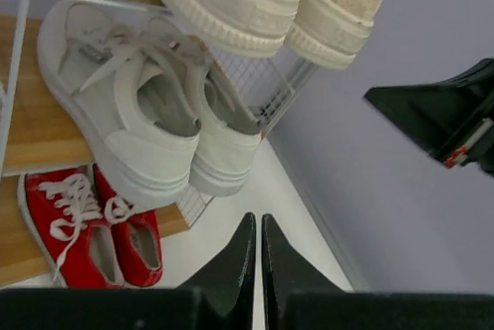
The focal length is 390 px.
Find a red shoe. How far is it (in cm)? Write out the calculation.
Location: (62, 213)
Edge pixels: (39, 245), (102, 217)
Span in pixels = √((102 - 39)² + (245 - 217)²) = 69 px
Real span ≈ 8.7 cm
Depth = focal length × real span / span in pixels = 390 × 8.7 / 69 = 49.2 cm
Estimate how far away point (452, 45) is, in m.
0.713
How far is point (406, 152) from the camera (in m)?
0.798
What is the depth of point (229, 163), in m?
0.367
